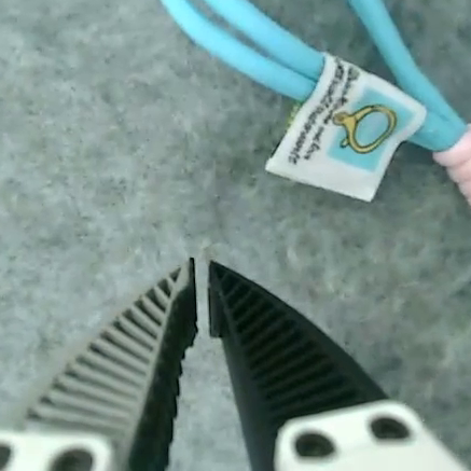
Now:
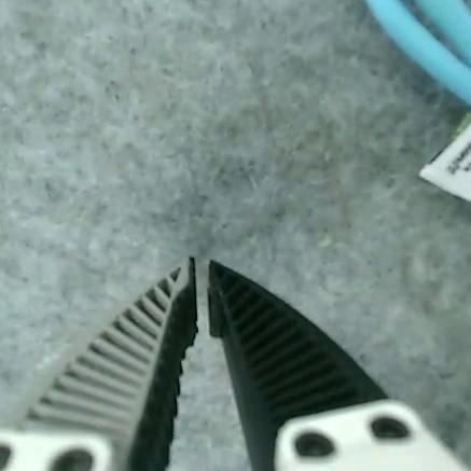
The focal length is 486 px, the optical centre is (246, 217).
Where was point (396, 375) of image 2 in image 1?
hidden
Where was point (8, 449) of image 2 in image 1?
on the gripper
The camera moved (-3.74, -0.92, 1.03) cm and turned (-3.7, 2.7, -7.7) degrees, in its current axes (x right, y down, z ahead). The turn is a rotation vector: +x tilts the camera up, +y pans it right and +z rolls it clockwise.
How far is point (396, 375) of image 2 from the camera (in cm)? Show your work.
Same point in image 1: hidden, so can't triangulate
Depth by eye ≈ 15.2 cm
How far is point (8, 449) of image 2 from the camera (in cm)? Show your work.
Same point in image 1: it moves with the camera, so can't triangulate
Depth by eye ≈ 7.9 cm
